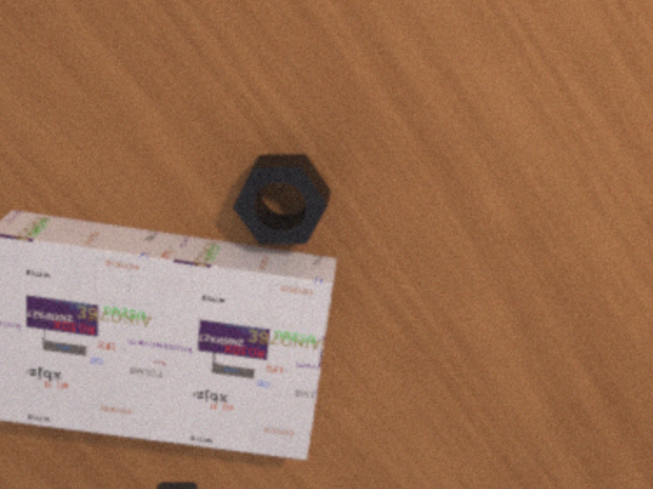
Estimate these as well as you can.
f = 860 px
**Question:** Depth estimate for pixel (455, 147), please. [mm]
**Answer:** 407 mm

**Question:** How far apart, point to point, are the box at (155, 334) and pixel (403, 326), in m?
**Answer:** 0.124 m

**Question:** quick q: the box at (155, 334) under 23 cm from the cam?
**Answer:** Nope

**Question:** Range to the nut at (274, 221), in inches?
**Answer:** 16.5 in

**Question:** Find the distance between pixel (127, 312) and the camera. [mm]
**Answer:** 424 mm

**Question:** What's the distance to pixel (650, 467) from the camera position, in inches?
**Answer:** 18.6 in

